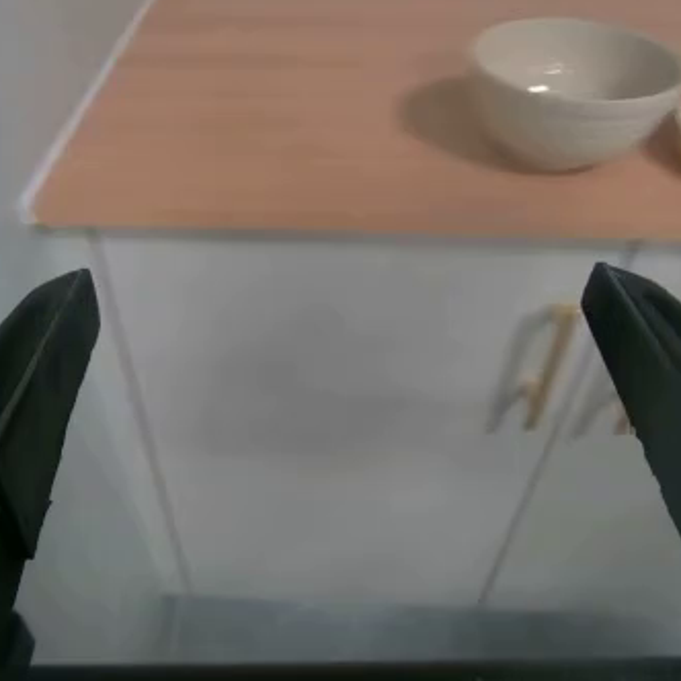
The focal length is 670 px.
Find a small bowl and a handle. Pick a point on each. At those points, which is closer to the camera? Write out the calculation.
Small bowl: pixel (546, 113), depth ~ 38.4 cm
Handle: pixel (536, 390), depth ~ 51.4 cm
Compare the depths: 38.4 < 51.4
Closer to the camera: small bowl
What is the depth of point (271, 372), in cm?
52.3
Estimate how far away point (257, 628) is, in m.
0.970
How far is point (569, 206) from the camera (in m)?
0.408
